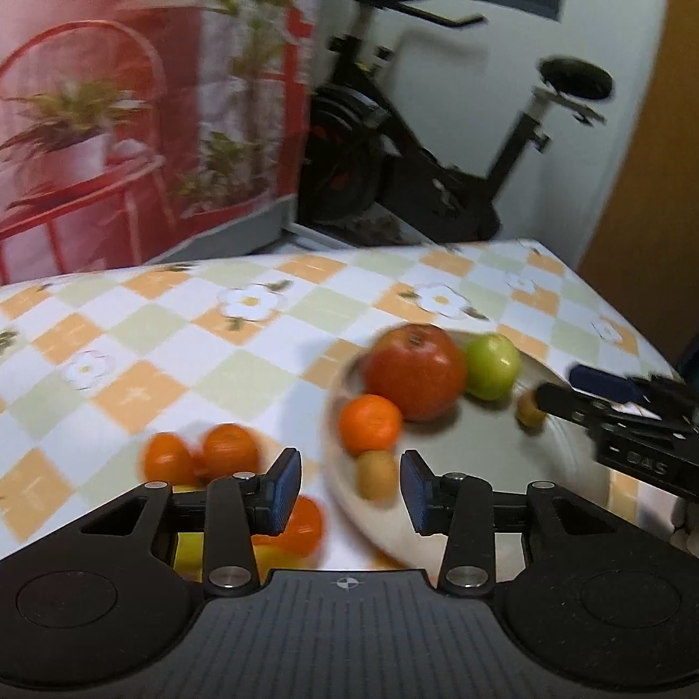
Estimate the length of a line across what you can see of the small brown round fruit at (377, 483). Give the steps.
Actual size ~ 3.1 cm
Edges: (377, 450), (377, 505)
Apparent size = 505 - 450 = 55 px
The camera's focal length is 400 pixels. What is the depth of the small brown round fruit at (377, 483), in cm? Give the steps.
Distance from the camera = focal length * actual size / apparent size = 400 * 3.1 / 55 = 22.5 cm
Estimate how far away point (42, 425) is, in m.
0.23
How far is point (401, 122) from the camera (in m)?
1.03
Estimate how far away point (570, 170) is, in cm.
105.4
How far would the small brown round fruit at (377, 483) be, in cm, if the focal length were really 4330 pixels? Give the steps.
Distance from the camera = focal length * actual size / apparent size = 4330 * 3.1 / 55 = 244.1 cm
